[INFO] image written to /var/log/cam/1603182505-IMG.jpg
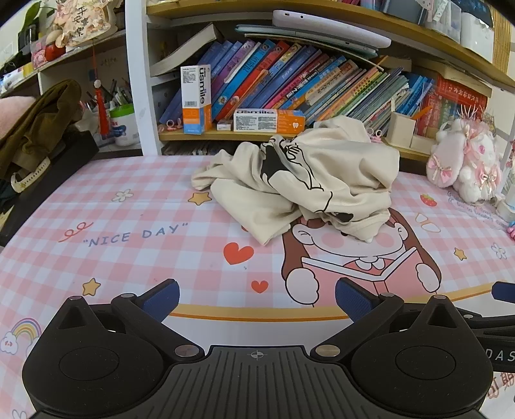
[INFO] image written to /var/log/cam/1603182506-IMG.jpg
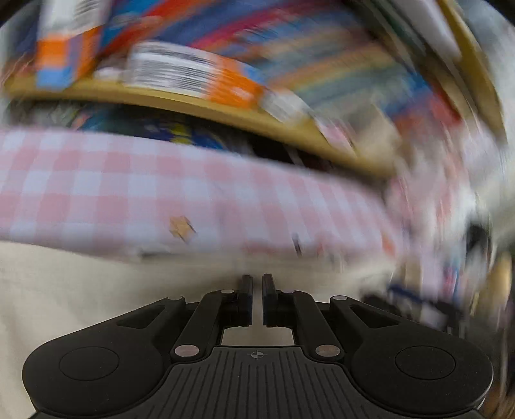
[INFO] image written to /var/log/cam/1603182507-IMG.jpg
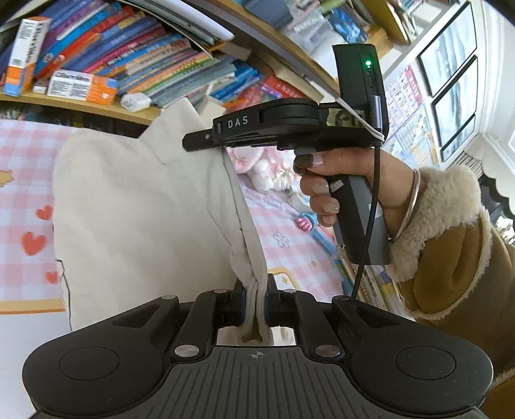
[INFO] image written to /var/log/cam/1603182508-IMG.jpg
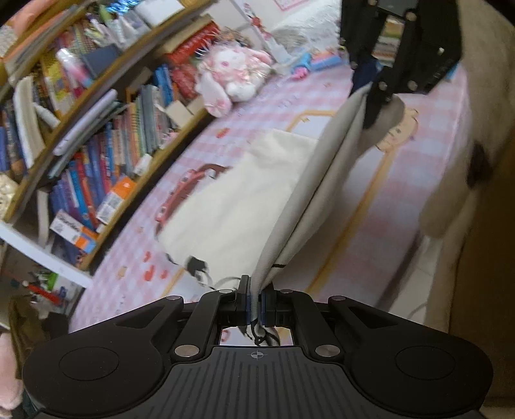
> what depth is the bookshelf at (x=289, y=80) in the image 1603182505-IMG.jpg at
0.445 metres
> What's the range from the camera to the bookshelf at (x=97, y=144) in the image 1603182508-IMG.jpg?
0.539 metres
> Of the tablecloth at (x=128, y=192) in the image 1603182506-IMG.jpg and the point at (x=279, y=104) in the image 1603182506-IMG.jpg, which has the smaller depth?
the tablecloth at (x=128, y=192) in the image 1603182506-IMG.jpg
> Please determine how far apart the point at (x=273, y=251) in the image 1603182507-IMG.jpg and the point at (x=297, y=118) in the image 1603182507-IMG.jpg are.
0.284 metres
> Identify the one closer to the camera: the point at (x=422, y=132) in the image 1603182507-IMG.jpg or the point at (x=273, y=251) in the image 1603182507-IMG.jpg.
the point at (x=273, y=251) in the image 1603182507-IMG.jpg
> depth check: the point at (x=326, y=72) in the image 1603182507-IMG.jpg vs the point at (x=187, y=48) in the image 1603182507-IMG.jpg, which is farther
the point at (x=326, y=72) in the image 1603182507-IMG.jpg
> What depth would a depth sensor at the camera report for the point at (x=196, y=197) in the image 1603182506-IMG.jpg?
0.214 metres
